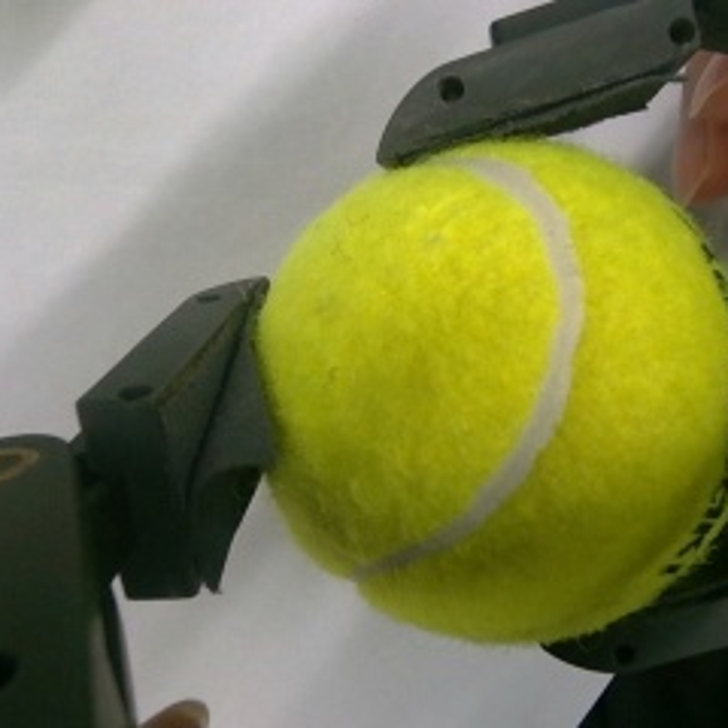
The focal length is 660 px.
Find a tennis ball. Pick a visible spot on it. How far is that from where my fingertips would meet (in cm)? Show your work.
Where the fingertips would meet: at (493, 335), depth ~ 10.8 cm
Tennis ball: at (505, 356), depth ~ 7.3 cm
Forward = object depth - fingertip depth = 7.3 - 10.8 = -3.5 cm
Right of the fingertips ~ 0.0 cm
Down from the fingertips ~ 0.4 cm
Straight-line distance = sqrt(forward**2 + right**2 + down**2) = sqrt((-3.5)**2 + 0.0**2 + 0.4**2) = 3.5 cm
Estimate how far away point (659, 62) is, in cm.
8.3
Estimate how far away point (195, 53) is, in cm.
14.3
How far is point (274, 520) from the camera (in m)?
0.161
